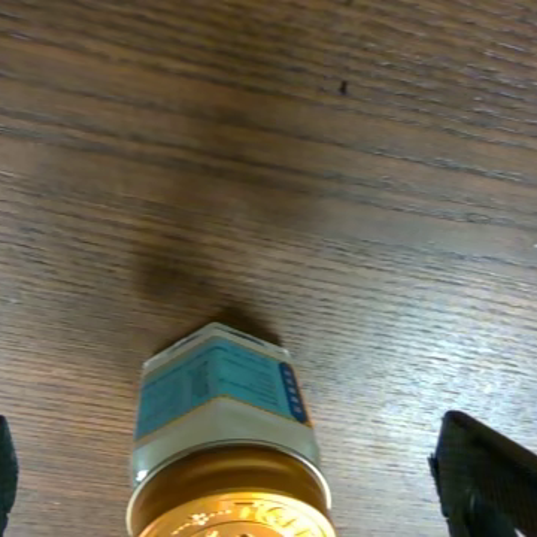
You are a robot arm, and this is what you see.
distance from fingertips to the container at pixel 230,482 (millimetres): 12
